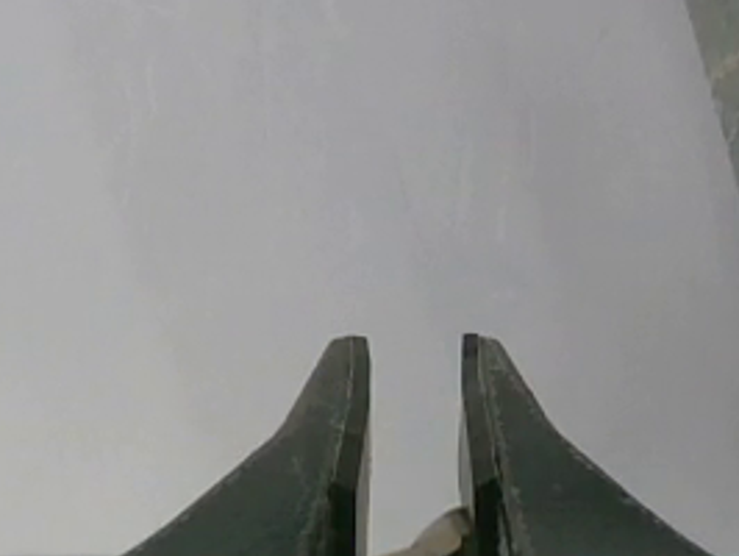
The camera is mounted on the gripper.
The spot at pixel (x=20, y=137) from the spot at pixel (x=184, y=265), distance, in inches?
5.5
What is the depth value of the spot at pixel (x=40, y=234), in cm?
75.3
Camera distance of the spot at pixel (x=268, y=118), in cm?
75.5
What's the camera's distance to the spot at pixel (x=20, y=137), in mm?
744
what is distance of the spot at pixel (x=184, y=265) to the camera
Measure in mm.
763
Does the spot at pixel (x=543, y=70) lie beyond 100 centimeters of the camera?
nope
